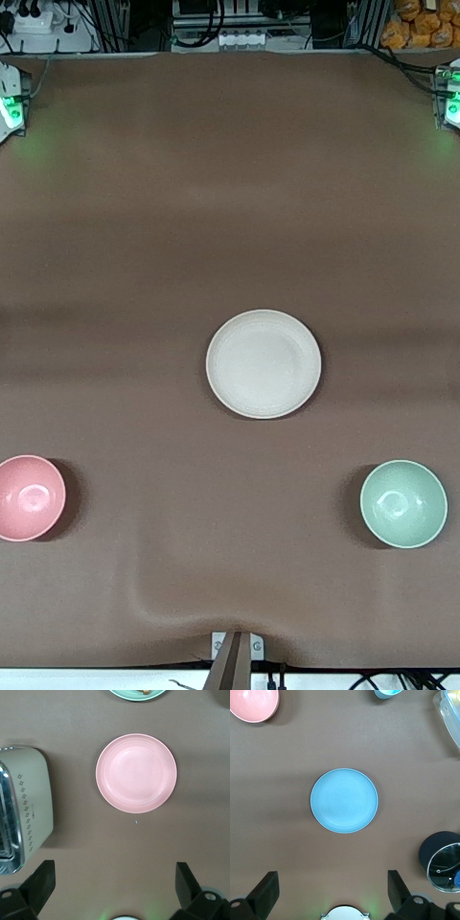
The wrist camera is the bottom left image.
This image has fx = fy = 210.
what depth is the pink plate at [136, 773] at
about 20.5 in
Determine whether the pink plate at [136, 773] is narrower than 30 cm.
yes
